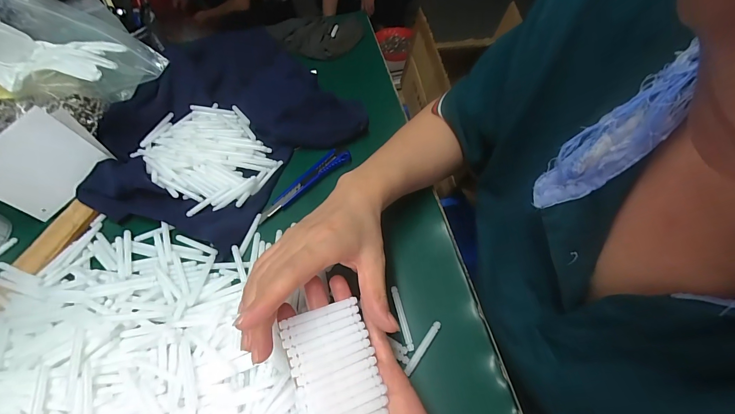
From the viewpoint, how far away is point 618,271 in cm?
19.4

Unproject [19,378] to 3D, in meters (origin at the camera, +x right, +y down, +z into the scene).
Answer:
(-0.283, 0.139, 0.271)

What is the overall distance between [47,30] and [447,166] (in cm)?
48.6

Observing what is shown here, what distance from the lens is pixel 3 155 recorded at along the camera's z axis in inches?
13.62

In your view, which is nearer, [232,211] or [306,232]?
[306,232]

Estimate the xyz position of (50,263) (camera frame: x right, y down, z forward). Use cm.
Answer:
(-33.1, 5.9, 34.8)

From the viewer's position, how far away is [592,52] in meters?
0.196

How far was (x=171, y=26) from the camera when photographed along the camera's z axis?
1.234 meters

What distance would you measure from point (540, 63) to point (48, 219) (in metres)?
0.528

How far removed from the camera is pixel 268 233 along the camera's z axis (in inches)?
14.26

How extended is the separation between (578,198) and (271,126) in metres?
0.343

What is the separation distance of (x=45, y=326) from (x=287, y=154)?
0.287 m

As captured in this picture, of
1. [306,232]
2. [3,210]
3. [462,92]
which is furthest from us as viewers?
[3,210]

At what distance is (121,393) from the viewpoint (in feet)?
0.889

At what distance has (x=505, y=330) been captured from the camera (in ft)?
0.900

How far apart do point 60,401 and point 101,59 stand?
34.5 cm

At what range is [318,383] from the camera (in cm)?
21.4

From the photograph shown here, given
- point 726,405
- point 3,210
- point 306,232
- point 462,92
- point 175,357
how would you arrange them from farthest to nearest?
point 3,210 → point 462,92 → point 175,357 → point 306,232 → point 726,405

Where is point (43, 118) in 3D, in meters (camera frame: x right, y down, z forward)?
(-0.339, -0.093, 0.349)

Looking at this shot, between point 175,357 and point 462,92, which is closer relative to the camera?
point 175,357

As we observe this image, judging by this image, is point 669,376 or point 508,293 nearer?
point 669,376

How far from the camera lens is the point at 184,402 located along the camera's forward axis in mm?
265

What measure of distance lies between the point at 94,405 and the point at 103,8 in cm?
41.1
